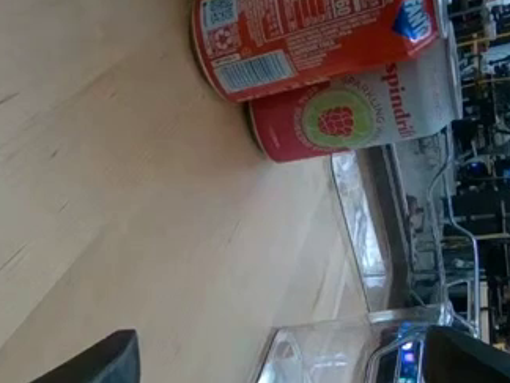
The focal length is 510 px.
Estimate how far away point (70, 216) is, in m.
0.187
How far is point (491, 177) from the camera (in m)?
4.031
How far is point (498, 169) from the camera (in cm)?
406.5
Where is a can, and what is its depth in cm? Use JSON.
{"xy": [282, 35], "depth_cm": 24.8}
